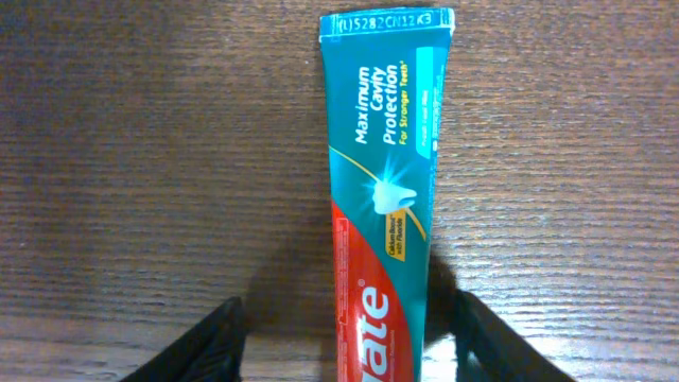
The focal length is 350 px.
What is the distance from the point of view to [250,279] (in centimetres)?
9.8

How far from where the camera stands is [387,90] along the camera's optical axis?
8.3 centimetres

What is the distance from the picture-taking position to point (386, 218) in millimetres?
81

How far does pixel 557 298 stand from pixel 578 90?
60 mm

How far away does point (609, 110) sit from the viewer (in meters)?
0.10

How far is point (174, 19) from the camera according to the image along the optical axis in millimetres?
95

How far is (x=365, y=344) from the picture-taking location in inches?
3.25

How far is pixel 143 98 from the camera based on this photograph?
0.313ft

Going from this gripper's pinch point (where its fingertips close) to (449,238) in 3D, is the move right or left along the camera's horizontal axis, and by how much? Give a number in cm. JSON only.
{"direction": "right", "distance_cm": 3.2}

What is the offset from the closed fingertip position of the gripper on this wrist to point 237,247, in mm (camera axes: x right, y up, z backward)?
(-28, 18, -3)

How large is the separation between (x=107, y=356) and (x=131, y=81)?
0.261ft

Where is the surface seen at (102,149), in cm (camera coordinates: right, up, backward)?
(-6.6, 1.1, -9.6)

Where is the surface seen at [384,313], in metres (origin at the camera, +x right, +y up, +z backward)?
(0.011, -0.030, -0.082)

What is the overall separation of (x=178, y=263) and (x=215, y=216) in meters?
0.02

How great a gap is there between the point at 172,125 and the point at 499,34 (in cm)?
9.5

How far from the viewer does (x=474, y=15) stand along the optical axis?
0.310ft

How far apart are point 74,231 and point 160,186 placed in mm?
28

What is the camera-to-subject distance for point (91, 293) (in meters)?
0.10

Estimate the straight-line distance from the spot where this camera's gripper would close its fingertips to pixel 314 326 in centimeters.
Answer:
0.9

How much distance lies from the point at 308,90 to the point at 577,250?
0.09 meters

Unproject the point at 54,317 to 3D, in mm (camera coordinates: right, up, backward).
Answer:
(-82, -37, -99)
